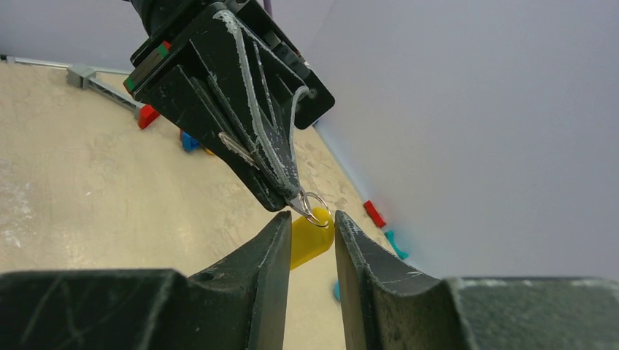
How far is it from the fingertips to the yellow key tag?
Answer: approximately 0.4 centimetres
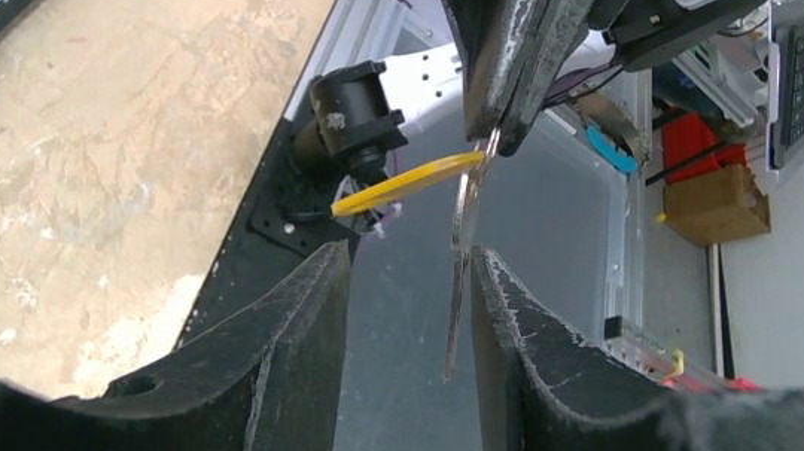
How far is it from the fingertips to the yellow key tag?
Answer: approximately 2.3 centimetres
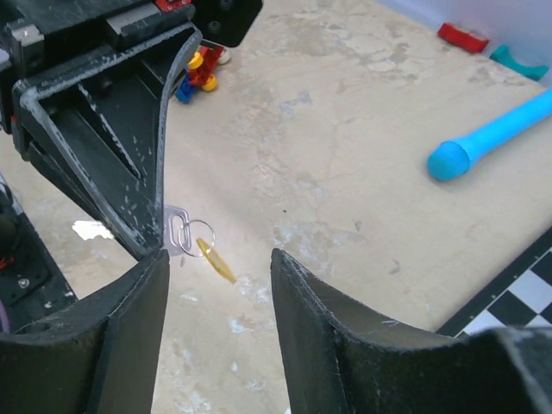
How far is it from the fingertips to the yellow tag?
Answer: approximately 35.2 centimetres
